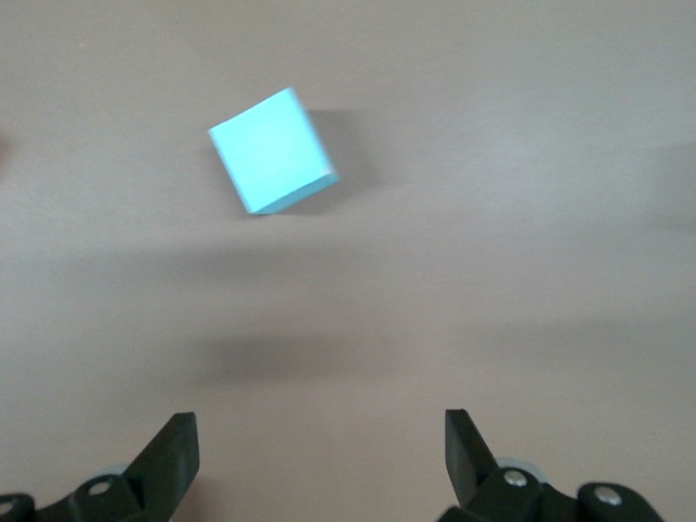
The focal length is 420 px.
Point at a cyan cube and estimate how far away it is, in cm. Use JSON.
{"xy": [273, 150], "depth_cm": 27.4}
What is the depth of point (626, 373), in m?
0.336
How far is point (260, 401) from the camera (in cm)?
35.8
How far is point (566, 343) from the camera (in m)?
0.336
